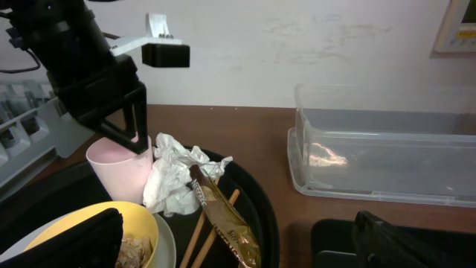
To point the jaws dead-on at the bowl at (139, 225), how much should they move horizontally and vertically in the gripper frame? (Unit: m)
0.104 meters to the left / 0.126 meters down
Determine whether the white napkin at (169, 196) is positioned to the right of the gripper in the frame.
no
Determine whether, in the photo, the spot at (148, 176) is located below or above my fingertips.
above
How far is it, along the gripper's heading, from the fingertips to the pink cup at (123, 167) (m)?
0.165 meters
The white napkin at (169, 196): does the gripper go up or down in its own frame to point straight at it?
down
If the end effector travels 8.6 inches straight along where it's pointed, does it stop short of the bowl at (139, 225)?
no
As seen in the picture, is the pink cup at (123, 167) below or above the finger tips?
above
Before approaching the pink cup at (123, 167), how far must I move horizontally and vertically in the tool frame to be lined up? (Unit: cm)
13.2 centimeters to the left / 8.2 centimeters down
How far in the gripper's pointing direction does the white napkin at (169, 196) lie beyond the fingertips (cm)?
17.7 centimeters
